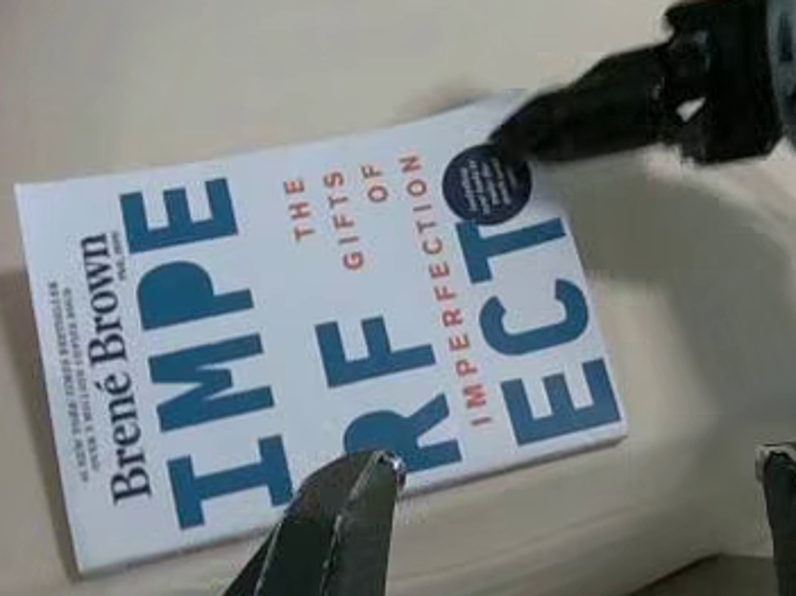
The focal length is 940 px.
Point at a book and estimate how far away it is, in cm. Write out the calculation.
Pixel: (257, 316)
Opposite edges: (47, 381), (587, 282)
Apparent span = √((587 − 47)² + (381 − 282)²) = 549 px
Real span ≈ 19.3 cm
Distance from the camera = focal length × real span ÷ apparent span = 940 × 19.3 ÷ 549 = 33.0 cm
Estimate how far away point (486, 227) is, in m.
0.354
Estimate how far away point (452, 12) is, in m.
0.478
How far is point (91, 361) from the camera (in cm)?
31.6
